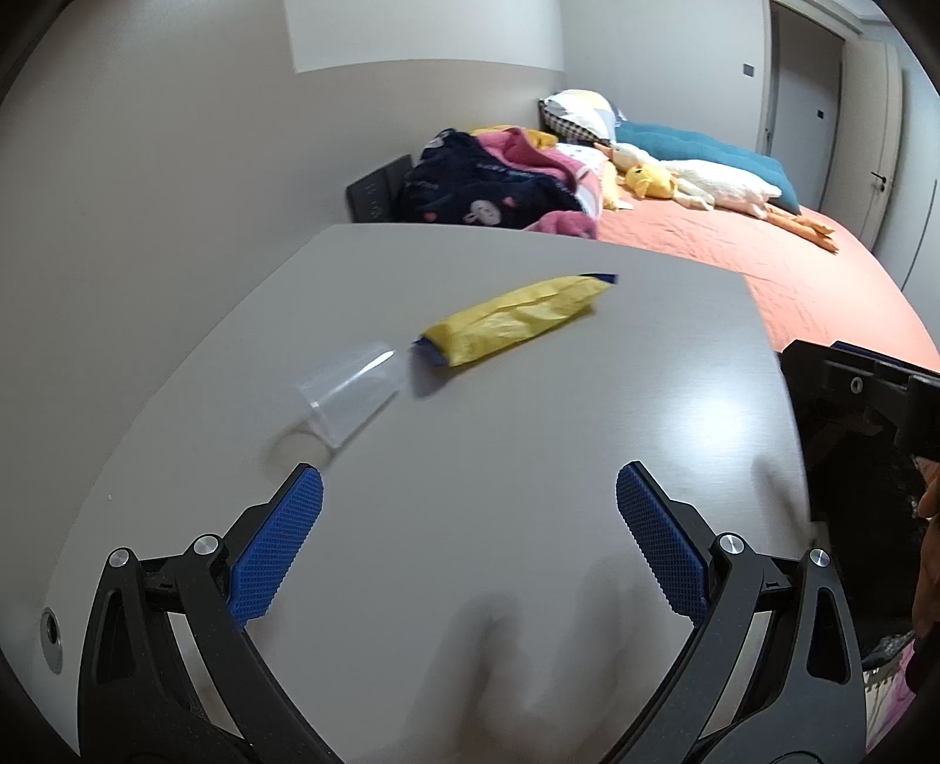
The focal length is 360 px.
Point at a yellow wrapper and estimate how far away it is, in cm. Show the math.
Position in the image: (477, 332)
Opposite edges: (510, 292), (528, 339)
Size in the image = √((528 − 510)² + (339 − 292)²) = 50 px
True size ≈ 3.4 cm
Depth = focal length × true size / size in the image = 360 × 3.4 / 50 = 24.5 cm
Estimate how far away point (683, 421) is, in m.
0.187
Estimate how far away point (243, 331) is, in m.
0.286
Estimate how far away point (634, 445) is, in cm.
18.1
